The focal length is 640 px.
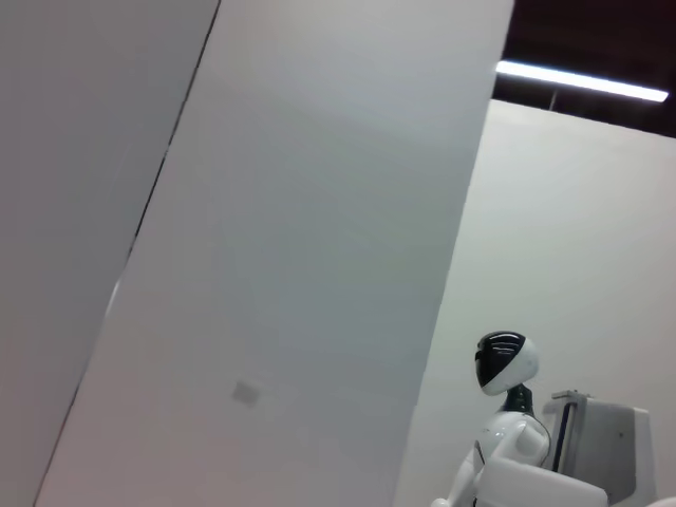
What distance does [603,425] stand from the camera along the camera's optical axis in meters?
1.86

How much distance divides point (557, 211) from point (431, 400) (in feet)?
3.40

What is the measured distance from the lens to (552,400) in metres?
2.03

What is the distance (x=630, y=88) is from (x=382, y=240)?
12.063 ft

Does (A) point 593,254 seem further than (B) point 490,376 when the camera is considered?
Yes

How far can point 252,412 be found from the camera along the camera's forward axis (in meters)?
0.79

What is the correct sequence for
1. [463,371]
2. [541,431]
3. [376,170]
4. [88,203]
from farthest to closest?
[463,371] → [541,431] → [376,170] → [88,203]

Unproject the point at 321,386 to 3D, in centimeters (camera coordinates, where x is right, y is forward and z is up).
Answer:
(-1.2, 79.5, -16.0)

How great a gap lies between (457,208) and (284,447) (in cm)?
37.5

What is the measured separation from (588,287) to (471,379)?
0.67m

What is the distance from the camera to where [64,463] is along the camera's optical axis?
0.78 metres

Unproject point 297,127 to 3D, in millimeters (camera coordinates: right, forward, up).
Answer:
(-46, 880, 178)

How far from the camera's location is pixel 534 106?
12.976 ft

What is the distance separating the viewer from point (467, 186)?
33.61 inches

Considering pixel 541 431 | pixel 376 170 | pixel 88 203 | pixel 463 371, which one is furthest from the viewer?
pixel 463 371

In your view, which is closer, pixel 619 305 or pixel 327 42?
pixel 327 42

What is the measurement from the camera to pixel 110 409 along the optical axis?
790 millimetres

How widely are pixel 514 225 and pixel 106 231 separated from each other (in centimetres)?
238.7

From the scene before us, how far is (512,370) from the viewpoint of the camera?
1.98 metres

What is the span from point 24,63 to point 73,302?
0.28 m

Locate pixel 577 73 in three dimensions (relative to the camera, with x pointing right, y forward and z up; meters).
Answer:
(1.485, 3.923, 1.110)

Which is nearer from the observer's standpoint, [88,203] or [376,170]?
[88,203]

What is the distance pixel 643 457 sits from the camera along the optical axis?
1.85 m
